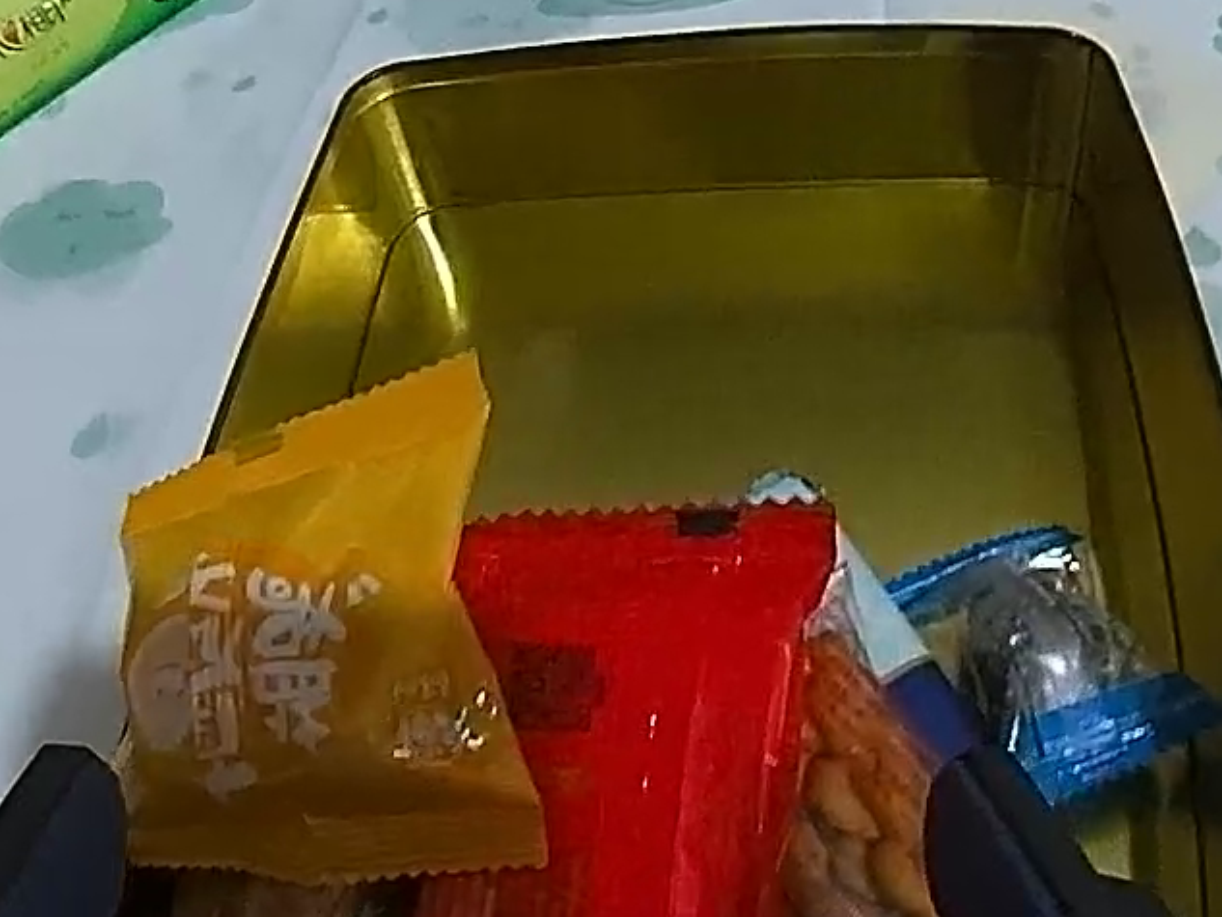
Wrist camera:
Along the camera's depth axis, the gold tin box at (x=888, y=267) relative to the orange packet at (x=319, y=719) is farther.
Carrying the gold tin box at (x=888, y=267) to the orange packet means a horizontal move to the left in the frame.
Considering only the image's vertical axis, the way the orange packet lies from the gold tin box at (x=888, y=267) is down.
